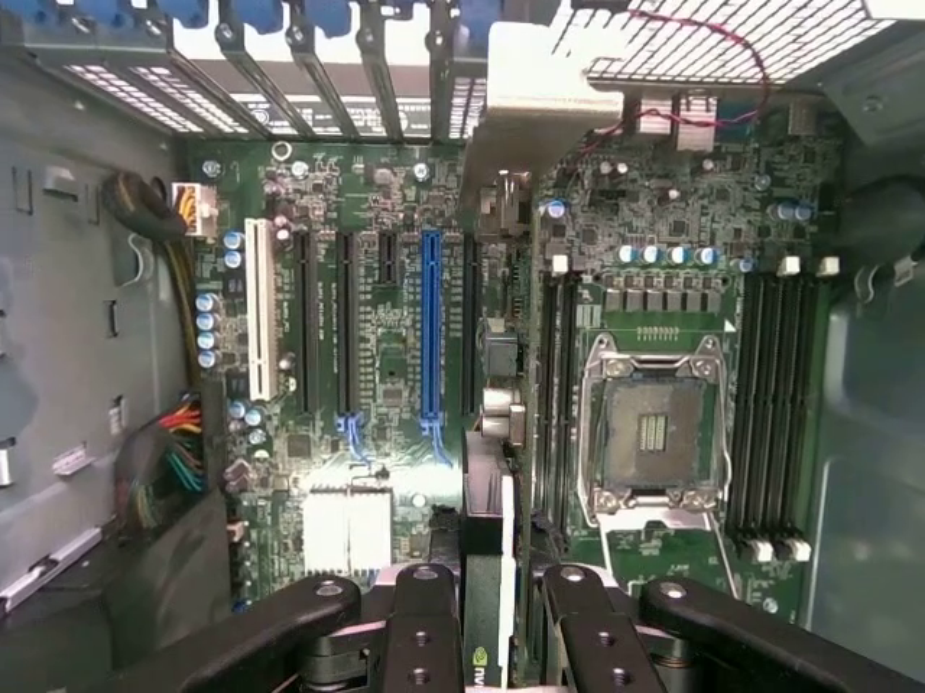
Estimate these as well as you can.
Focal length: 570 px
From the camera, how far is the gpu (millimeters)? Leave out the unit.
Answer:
122
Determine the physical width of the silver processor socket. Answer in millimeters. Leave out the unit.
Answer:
78
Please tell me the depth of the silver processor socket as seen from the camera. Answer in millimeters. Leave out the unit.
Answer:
296
